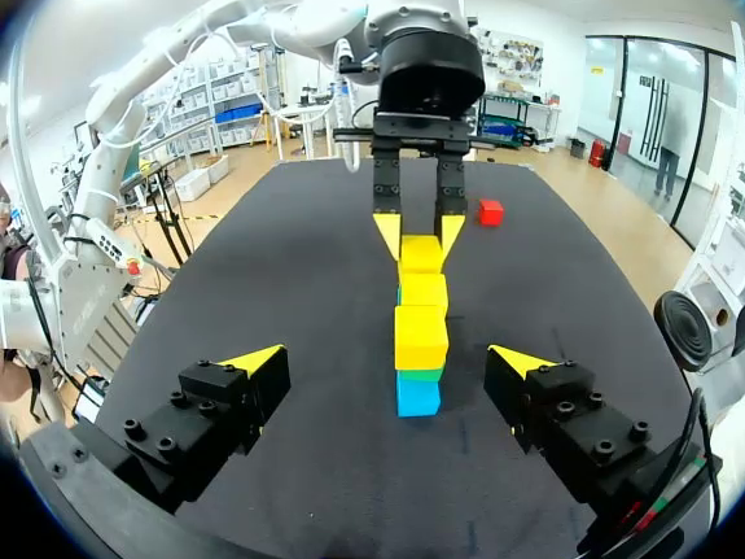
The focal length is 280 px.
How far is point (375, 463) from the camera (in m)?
0.156
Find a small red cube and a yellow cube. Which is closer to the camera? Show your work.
Small red cube: pixel (490, 212), depth: about 40.2 cm
Yellow cube: pixel (421, 340), depth: about 14.9 cm
Comparison: 14.9 < 40.2
Closer to the camera: yellow cube
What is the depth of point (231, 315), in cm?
26.1
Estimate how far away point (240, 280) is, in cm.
30.8
